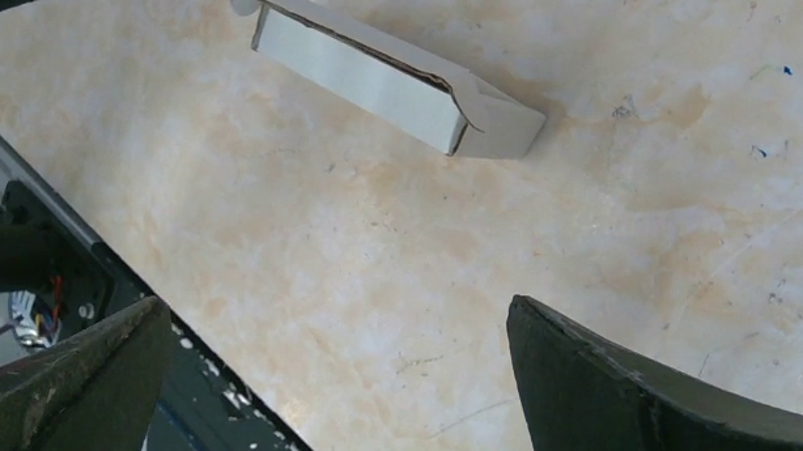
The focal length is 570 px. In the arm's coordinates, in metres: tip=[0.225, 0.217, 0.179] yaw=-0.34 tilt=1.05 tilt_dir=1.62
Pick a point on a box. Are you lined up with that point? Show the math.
Box: pixel (408, 86)
Going straight down, the gripper lands at: (524, 285)
Offset right in the picture ≈ -0.022 m
Offset up in the picture ≈ 0.084 m
Picture right, in the arm's axes = (cos(yaw), sin(yaw)) = (cos(-0.34), sin(-0.34)) = (0.943, -0.333)
Picture up, in the arm's axes = (-sin(yaw), cos(yaw)) = (0.333, 0.943)
Move = offset right × picture right + offset up × picture up = -0.022 × (0.943, -0.333) + 0.084 × (0.333, 0.943) = (0.007, 0.087) m
Goal = tip + move = (0.225, 0.217) + (0.007, 0.087) = (0.232, 0.304) m
Length of the move = √(0.007² + 0.087²) = 0.087 m
Lined up (within 0.02 m)? 0.087 ≥ 0.02, so no
